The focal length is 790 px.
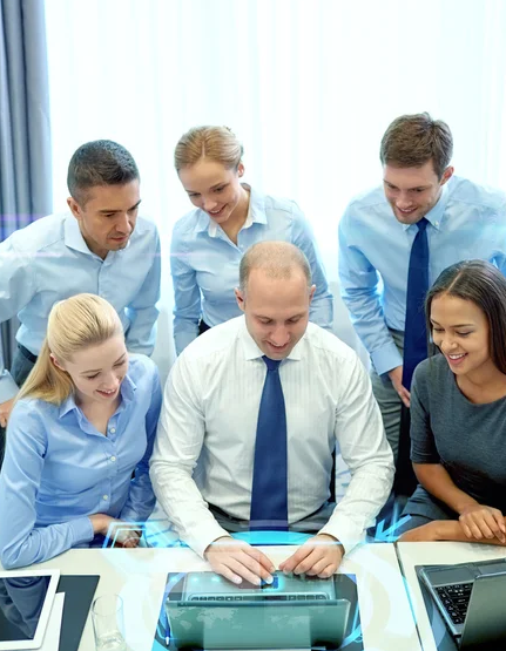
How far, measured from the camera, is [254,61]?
2.91 meters

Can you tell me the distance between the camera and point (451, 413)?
6.08 feet

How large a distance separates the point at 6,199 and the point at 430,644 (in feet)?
7.28

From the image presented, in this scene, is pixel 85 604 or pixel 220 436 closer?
pixel 85 604

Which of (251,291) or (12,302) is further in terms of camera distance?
(12,302)

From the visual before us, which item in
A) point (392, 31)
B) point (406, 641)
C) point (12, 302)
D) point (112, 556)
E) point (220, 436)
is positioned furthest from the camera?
point (392, 31)

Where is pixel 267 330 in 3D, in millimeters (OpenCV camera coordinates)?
(32, 11, 1763)

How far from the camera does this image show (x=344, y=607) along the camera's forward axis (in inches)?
49.5

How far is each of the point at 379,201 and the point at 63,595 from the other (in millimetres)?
1492

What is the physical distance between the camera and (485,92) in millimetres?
2944

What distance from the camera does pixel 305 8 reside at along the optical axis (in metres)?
2.88

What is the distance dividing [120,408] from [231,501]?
1.16ft

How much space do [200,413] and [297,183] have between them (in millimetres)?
1448

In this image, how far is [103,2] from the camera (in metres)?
2.87

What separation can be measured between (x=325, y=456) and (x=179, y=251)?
2.87ft

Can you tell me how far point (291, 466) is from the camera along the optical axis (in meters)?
1.87

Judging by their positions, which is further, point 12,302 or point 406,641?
point 12,302

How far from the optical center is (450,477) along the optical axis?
1.90 m

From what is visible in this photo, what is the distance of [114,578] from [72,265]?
3.53 ft

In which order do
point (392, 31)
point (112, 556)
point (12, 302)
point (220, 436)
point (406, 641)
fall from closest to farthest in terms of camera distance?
point (406, 641)
point (112, 556)
point (220, 436)
point (12, 302)
point (392, 31)

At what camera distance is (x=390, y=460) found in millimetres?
1821

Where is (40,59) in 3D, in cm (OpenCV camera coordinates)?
(-75, -94, 279)

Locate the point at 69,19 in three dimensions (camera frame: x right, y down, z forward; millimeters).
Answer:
(-668, -1118, 2881)
